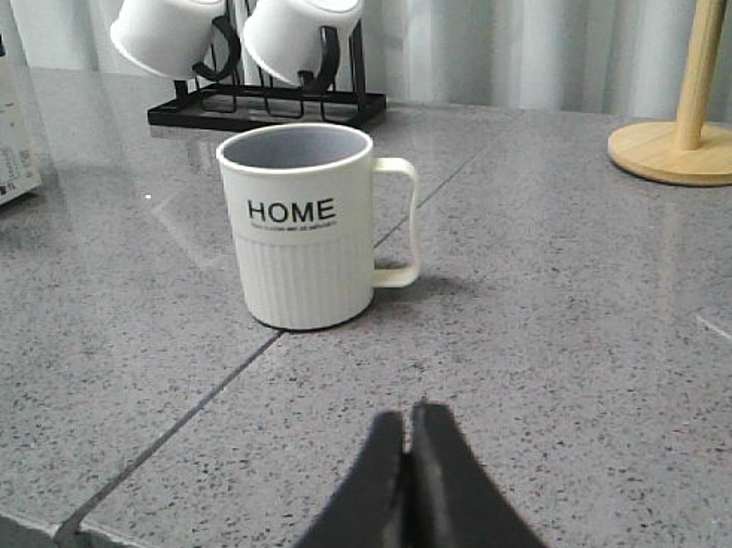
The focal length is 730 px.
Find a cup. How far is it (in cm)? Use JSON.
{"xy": [297, 180], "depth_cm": 36.0}
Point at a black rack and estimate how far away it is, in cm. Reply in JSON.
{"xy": [233, 106], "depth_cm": 80.4}
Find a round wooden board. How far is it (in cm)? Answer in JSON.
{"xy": [731, 158], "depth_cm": 59.5}
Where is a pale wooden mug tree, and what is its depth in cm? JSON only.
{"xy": [685, 151], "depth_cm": 61.3}
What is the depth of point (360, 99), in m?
0.754
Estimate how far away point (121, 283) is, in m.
0.465
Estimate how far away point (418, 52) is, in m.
0.815
